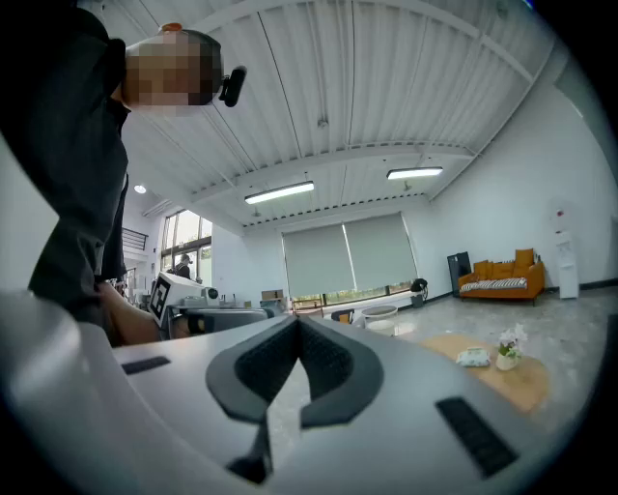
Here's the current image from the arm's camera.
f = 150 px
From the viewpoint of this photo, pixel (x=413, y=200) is 11.6 ft away.
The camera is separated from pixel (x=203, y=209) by 8.2 ft.
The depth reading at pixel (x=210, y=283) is 13.7 ft.
